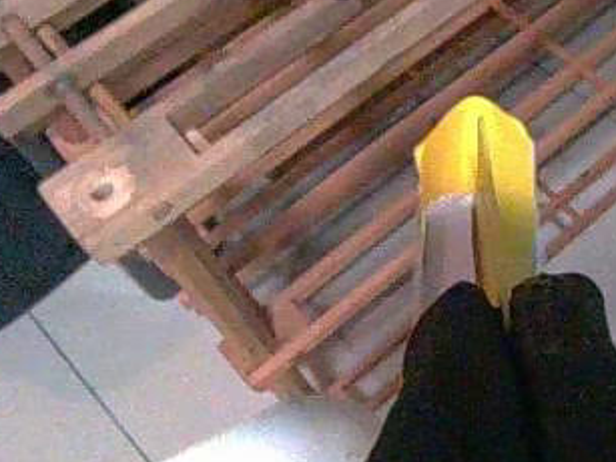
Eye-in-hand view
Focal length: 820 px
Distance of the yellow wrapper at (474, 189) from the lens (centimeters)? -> 12.1
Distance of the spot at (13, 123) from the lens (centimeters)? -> 34.6
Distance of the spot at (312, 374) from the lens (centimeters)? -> 77.6
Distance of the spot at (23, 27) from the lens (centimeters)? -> 36.4
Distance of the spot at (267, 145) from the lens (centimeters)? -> 31.8
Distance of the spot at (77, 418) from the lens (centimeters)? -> 81.0
